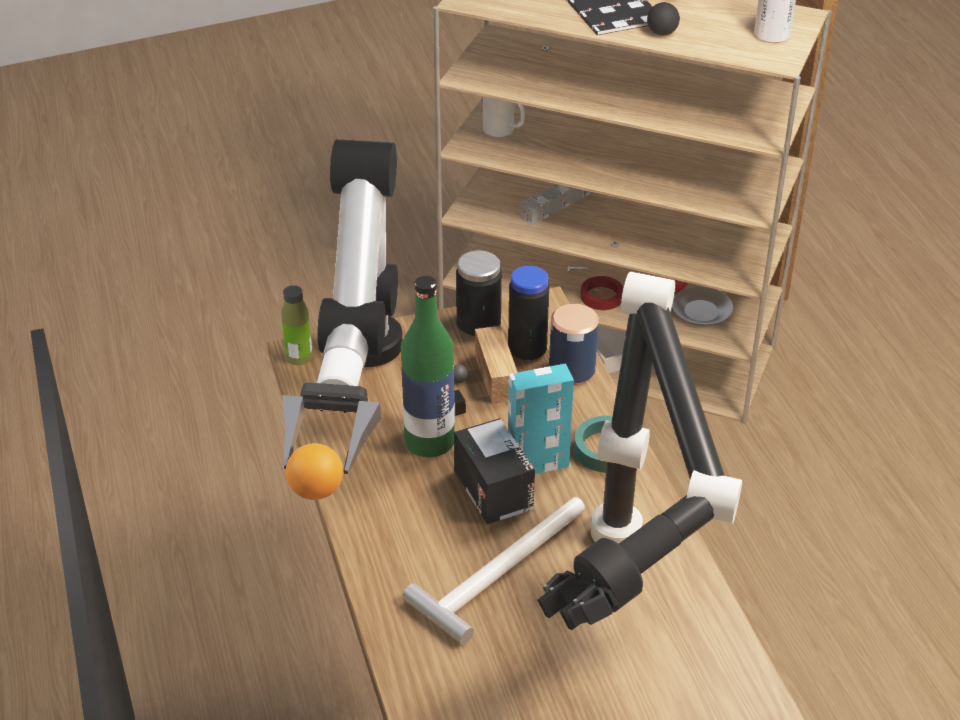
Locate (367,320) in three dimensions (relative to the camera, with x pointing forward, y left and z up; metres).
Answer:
(2.241, 0.163, 0.057)

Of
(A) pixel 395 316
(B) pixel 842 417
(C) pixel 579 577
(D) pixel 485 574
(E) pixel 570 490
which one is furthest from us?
(A) pixel 395 316

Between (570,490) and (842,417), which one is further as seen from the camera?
(842,417)

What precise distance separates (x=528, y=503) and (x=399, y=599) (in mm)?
244

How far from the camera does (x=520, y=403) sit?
7.152ft

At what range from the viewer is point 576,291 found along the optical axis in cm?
370.4

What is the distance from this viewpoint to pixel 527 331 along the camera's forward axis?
2.43 m

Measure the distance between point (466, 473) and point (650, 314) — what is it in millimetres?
412

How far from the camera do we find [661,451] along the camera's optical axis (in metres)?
3.56

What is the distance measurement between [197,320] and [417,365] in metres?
1.84

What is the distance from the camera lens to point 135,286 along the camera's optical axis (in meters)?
4.02

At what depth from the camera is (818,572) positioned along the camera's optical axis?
328.0 centimetres

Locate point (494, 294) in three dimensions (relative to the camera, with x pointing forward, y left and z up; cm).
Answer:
(247.1, -2.3, 10.5)

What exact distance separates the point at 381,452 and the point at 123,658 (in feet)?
3.52

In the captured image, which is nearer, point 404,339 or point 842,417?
point 404,339

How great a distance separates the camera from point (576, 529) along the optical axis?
7.211 feet

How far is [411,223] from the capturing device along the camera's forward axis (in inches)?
166.90
